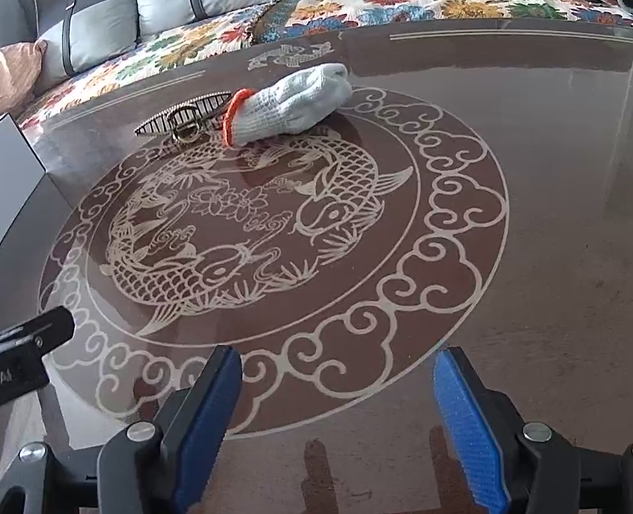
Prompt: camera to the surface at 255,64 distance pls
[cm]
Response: 46.0

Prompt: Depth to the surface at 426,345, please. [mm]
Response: 172

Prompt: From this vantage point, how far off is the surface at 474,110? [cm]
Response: 28.7

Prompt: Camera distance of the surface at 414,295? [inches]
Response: 7.5

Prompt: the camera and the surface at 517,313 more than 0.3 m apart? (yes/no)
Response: No.

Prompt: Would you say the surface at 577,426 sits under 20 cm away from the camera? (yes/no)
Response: Yes.

